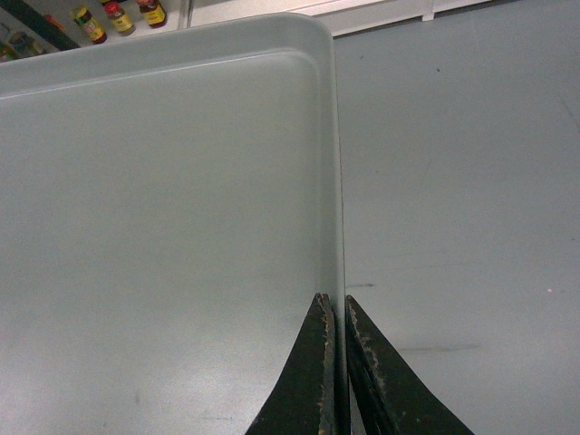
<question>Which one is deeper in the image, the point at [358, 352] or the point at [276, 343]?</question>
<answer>the point at [276, 343]</answer>
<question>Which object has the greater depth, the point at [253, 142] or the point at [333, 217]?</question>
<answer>the point at [253, 142]</answer>
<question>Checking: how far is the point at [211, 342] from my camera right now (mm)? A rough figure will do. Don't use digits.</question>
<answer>one hundred ten millimetres</answer>
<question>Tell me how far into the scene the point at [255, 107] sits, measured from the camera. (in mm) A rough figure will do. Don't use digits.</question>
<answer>one hundred fifty-five millimetres</answer>
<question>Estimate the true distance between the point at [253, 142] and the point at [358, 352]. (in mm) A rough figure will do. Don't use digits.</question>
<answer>ninety-six millimetres</answer>
